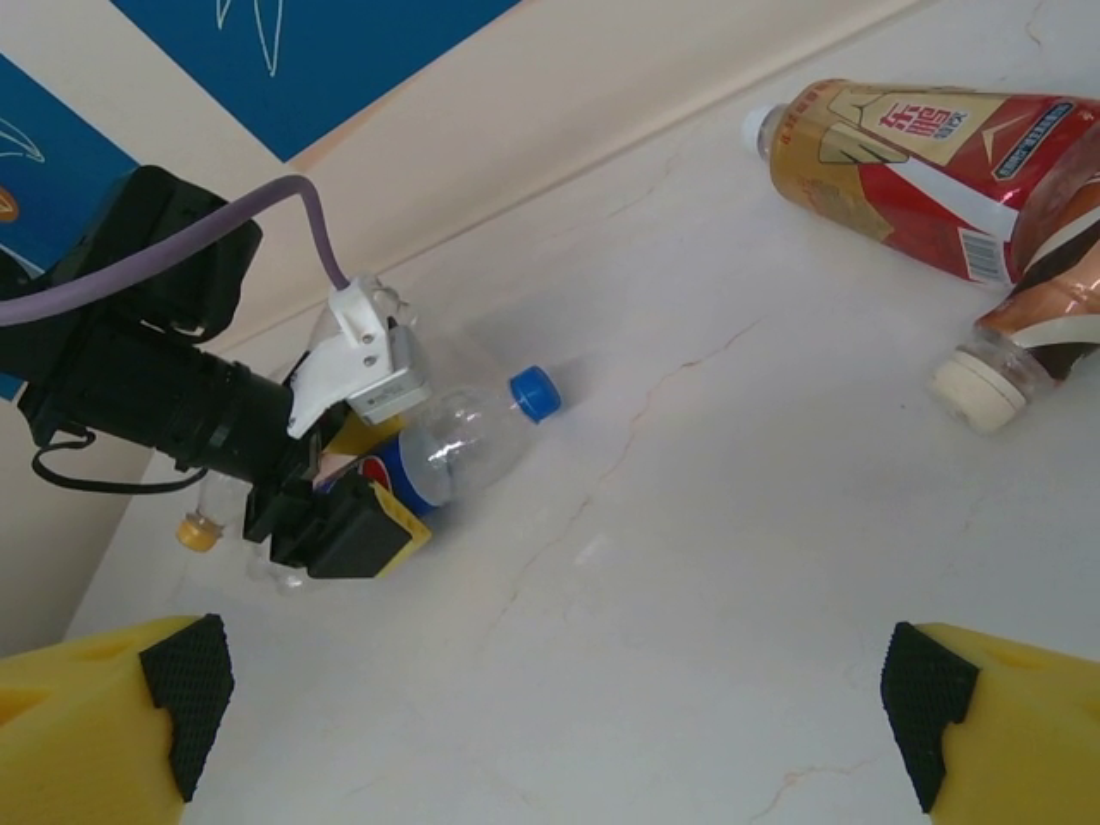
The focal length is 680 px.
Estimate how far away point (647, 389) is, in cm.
38.9
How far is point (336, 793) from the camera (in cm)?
36.4
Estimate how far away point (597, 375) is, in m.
0.42
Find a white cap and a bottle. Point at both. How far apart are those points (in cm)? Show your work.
White cap: pixel (968, 385), depth ~ 25.6 cm
Bottle: pixel (959, 179), depth ~ 27.0 cm
Difference in the image plane ~ 8.4 cm
Depth difference = 27.0 - 25.6 = 1.4 cm
Straight-line distance = sqrt(difference in the image plane**2 + depth difference**2) = sqrt(8.4**2 + 1.4**2) = 8.5 cm
